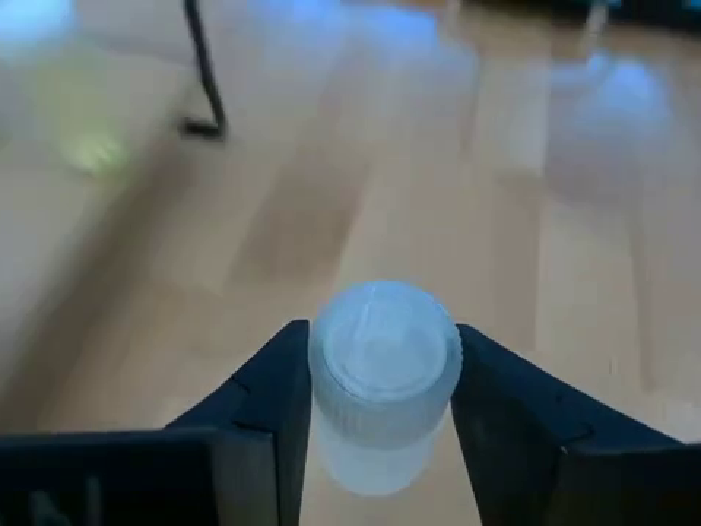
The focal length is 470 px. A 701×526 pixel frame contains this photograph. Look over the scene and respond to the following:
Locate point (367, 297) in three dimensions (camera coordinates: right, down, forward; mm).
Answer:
(3, 7, 100)

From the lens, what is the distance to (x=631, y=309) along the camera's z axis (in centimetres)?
22.3

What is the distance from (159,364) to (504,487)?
0.515 ft

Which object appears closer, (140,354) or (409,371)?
(409,371)

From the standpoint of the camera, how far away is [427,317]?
98 millimetres

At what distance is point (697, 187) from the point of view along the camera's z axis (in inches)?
10.70

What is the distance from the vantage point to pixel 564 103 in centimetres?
30.8

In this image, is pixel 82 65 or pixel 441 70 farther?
pixel 441 70

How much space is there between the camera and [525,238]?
24.2cm

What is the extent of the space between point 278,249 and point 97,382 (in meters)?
0.096

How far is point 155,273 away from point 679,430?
23.4 centimetres

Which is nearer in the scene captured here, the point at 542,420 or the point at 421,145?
the point at 542,420

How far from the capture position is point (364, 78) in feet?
1.015

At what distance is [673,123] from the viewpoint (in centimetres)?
30.4

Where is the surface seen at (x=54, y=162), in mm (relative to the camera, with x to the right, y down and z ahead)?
(-120, -41, 189)

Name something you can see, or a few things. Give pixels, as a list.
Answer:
- cap [320,428]

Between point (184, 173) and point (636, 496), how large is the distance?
0.248 m

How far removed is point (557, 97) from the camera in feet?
1.024
